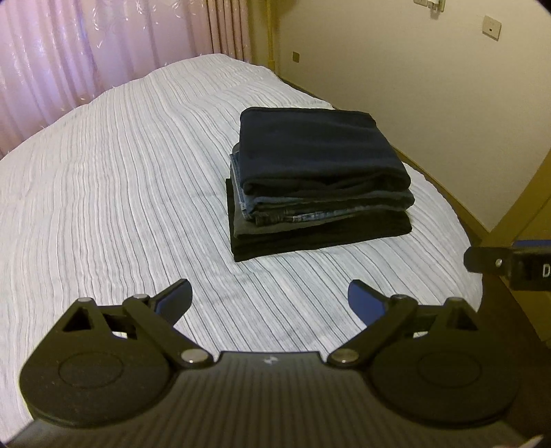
* **measured depth of point (459,205) (centimeters):** 116.1
* **point (329,263) camera distance (centimeters):** 42.2
* **estimated depth of point (63,305) (centimeters):** 36.9
* **point (143,192) depth value (centimeters):** 55.2
* **distance from point (283,124) to point (263,346) (centimeters):** 36.6
* **point (459,205) / point (143,192) distance (centimeters):** 149.7
* **point (283,124) depth (from camera) (centimeters):** 42.7
